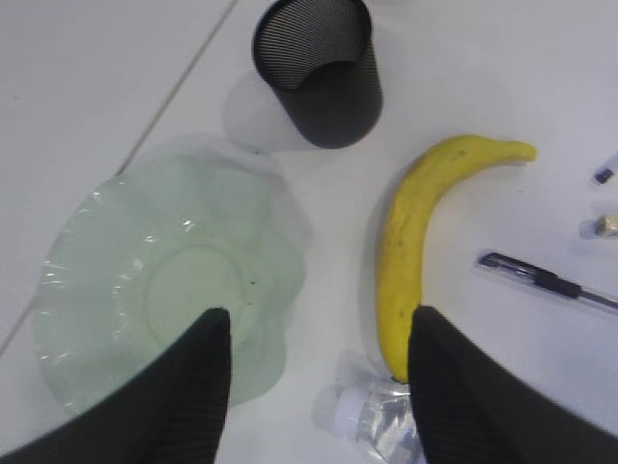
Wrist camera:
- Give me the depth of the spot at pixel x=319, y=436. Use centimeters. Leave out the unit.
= 35.8
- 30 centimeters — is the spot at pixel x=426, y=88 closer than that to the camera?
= no
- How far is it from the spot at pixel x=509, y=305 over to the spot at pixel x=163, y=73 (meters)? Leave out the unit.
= 0.378
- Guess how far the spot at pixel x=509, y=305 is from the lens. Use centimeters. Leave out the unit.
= 34.7
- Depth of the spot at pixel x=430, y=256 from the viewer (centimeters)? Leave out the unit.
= 36.8
